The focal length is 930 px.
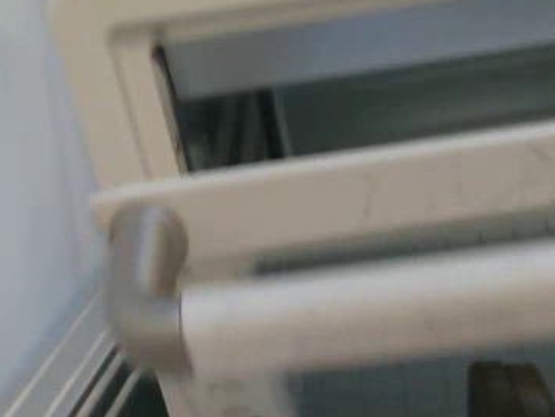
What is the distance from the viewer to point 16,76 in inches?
32.88

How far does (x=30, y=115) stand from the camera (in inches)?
33.52

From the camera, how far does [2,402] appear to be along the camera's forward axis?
72.1cm

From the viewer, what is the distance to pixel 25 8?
33.95 inches

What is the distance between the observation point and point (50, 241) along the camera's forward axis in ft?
2.812
